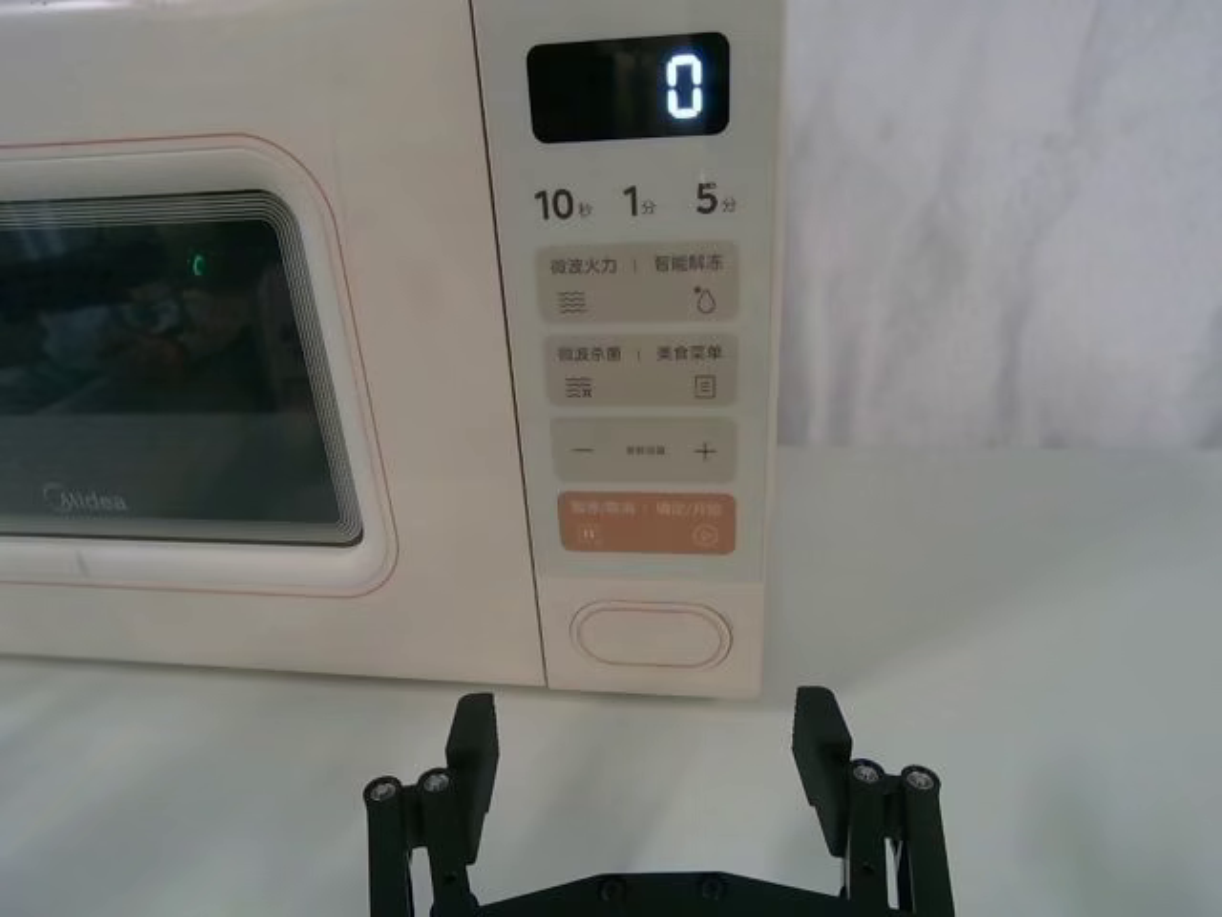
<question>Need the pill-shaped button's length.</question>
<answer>It comes to about 5.6 cm.</answer>
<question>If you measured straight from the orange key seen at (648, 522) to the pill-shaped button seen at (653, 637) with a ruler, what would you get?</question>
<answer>About 4.7 cm, straight-line.</answer>
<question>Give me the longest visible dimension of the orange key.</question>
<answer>Maybe 5.7 cm.</answer>
